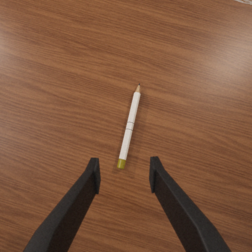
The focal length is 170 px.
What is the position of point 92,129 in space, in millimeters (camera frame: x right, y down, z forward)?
(-45, 5, 229)

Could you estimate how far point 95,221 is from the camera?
0.205 metres

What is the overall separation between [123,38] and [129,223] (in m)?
0.259

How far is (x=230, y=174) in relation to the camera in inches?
8.84

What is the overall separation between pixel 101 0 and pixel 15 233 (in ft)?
1.139

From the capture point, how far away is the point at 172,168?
0.223 metres

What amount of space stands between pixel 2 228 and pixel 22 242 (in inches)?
1.15

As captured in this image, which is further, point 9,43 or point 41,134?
point 9,43

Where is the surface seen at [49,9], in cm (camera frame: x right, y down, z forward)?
(-12.0, -18.2, 26.7)

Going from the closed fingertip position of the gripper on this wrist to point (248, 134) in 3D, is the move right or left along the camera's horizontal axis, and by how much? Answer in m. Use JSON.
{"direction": "right", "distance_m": 0.171}

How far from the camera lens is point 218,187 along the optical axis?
22.0cm

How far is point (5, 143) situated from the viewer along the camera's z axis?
0.722 ft

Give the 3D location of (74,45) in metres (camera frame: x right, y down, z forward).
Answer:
(-0.077, -0.121, 0.256)

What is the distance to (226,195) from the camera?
0.218m

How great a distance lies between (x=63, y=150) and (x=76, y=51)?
0.483ft

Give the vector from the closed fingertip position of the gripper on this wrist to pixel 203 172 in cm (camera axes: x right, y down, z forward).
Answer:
(10.2, 2.6, 8.3)

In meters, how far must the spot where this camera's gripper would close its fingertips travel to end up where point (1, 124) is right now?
0.187

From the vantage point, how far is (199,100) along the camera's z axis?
24.6cm

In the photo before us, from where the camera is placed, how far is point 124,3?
0.277m

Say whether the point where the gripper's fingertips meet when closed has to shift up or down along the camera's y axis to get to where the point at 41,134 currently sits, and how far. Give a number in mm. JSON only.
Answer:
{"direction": "up", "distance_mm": 23}

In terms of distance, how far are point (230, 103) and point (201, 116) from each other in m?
0.048

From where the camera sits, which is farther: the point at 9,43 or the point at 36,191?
the point at 9,43

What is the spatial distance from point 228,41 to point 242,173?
20.0cm

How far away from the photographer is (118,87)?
24.4cm
